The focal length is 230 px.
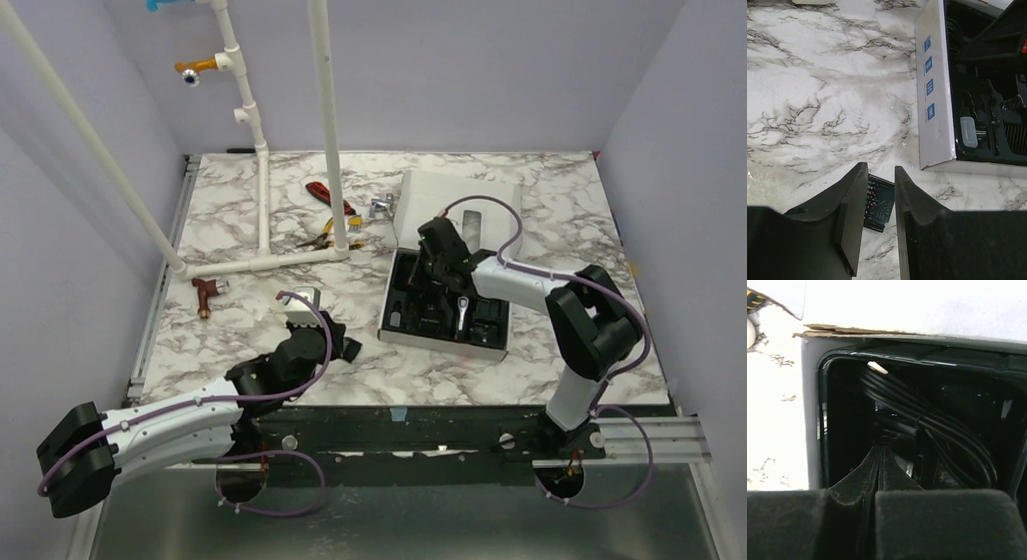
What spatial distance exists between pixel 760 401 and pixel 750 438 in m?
0.059

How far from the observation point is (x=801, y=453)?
0.791 feet

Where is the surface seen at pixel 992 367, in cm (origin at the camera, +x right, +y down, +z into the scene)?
(4.0, -2.0, 8.7)

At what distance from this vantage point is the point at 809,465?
14.3 cm

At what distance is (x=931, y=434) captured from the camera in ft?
0.433

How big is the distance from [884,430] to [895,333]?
74mm

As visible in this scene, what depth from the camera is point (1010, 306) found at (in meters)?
0.075

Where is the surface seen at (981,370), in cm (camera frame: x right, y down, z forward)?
(3.7, -1.9, 8.8)

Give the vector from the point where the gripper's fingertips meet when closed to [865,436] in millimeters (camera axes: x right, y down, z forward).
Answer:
(-11, -10, 8)

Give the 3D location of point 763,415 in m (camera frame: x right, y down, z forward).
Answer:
(-0.136, -0.005, 0.252)

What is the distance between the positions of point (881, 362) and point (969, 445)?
6.2cm

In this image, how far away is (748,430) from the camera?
0.901 ft

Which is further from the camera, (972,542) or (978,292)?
(978,292)

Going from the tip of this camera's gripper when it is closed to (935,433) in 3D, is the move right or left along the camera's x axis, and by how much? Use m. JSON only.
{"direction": "right", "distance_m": 0.031}

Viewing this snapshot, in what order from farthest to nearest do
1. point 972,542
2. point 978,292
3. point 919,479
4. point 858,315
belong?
point 919,479 → point 858,315 → point 978,292 → point 972,542

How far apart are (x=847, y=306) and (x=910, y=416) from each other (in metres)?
0.064

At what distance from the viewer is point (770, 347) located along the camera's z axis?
21.7 centimetres

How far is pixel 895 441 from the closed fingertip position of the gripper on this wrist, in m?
0.011

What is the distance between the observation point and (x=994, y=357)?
0.308 feet

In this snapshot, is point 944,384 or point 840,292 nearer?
point 840,292

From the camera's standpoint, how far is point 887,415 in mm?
150

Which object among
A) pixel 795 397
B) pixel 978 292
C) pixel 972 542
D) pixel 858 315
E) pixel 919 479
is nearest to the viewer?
pixel 972 542

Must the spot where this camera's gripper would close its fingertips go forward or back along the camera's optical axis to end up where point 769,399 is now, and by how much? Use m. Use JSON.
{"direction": "forward", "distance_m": 0.090}

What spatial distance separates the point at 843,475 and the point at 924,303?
0.112 m

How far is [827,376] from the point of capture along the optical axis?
12.2 centimetres

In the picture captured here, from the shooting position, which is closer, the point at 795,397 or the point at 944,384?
the point at 944,384
